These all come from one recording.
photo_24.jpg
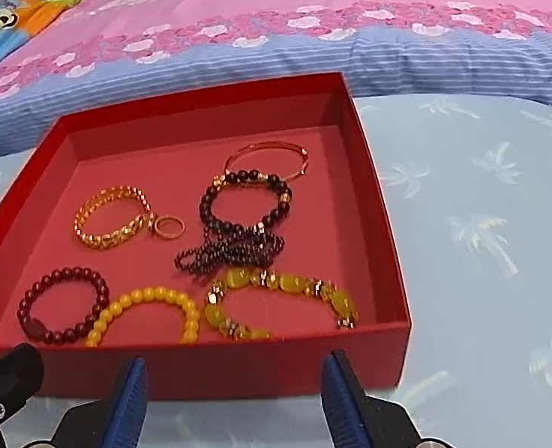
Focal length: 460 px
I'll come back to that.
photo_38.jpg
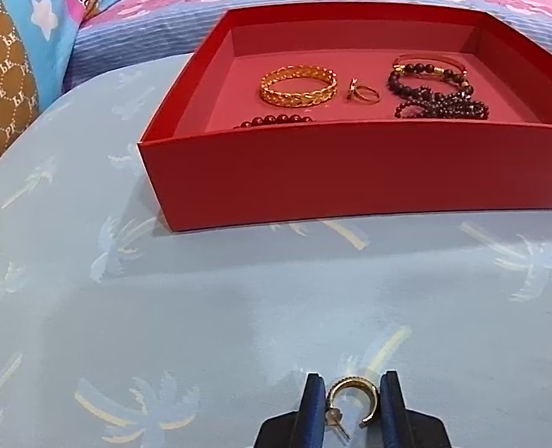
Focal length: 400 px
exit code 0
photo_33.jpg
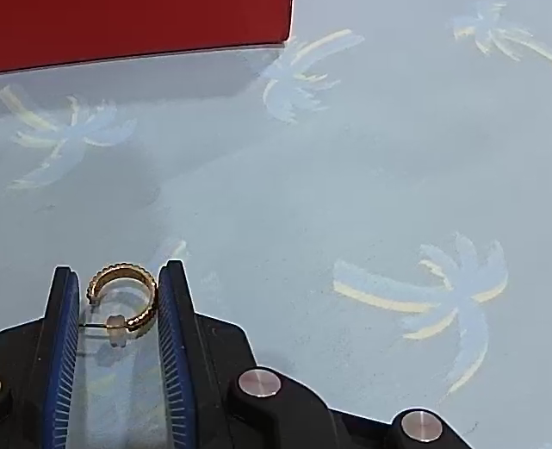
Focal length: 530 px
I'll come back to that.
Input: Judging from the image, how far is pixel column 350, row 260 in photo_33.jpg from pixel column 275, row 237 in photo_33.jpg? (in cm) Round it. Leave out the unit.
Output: 2
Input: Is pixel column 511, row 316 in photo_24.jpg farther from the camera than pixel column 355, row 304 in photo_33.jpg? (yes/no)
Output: Yes.
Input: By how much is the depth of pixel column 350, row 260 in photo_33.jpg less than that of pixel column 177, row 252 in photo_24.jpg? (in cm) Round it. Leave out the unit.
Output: 14
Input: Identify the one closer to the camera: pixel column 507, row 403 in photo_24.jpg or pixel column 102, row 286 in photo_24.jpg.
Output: pixel column 507, row 403 in photo_24.jpg
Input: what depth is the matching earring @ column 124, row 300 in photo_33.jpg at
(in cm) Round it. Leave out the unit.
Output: 13
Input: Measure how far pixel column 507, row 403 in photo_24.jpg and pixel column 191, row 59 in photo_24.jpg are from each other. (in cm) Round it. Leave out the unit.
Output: 41
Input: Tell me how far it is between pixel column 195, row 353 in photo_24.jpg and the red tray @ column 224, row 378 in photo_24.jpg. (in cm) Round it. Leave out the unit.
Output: 2
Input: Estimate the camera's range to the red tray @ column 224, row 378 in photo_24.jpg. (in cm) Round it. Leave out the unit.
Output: 19
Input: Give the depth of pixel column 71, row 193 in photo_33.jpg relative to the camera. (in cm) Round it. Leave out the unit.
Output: 15
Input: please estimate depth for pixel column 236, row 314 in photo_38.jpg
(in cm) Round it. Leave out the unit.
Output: 15
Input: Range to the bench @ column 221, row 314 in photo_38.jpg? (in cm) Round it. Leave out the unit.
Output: 15
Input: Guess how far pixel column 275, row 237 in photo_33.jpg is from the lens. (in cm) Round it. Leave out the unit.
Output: 15
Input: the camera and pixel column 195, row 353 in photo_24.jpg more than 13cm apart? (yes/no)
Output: Yes.
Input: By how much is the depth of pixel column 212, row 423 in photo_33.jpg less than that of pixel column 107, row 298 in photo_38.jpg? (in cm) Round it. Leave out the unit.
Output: 8
